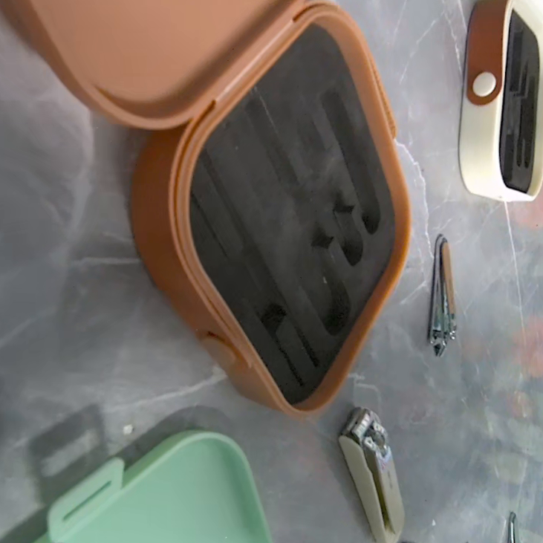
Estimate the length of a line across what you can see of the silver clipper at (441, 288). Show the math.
Actual size ~ 6.5 cm
Edges: (441, 235), (441, 355)
Size in the image = 355 - 235 = 120 px
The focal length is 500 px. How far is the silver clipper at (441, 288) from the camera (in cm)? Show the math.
Distance from the camera = focal length * actual size / size in the image = 500 * 6.5 / 120 = 27.1 cm
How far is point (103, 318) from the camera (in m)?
0.132
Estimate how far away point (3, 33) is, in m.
0.108
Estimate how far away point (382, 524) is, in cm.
24.5
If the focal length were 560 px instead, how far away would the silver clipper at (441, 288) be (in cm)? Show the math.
Distance from the camera = focal length * actual size / size in the image = 560 * 6.5 / 120 = 30.3 cm
